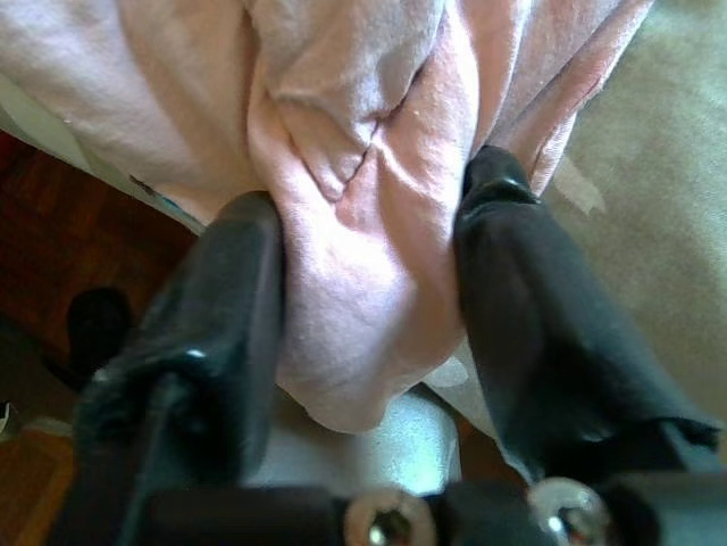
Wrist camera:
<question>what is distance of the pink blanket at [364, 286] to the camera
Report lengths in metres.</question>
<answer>The camera is 0.081 m from the pink blanket at [364, 286].</answer>
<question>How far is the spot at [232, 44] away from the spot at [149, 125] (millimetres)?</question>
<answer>roughly 25 mm</answer>
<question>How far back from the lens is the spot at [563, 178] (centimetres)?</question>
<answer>I'd estimate 10.3 cm.</answer>
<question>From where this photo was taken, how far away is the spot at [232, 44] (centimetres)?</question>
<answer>It's about 7.8 cm away.</answer>
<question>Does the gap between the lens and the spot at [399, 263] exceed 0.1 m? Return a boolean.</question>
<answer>false</answer>
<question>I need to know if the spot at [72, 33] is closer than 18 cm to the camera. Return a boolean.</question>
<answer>true</answer>
